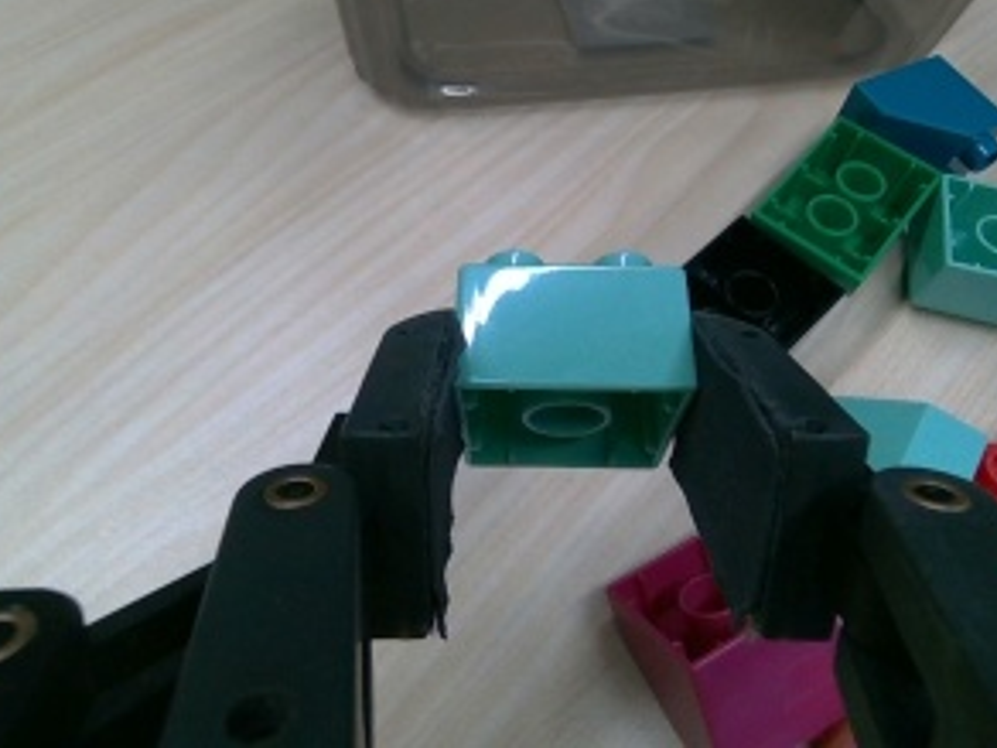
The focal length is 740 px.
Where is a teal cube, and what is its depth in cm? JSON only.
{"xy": [575, 363], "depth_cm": 9.5}
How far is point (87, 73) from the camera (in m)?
0.239
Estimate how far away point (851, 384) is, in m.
0.191
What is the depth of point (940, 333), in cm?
20.0
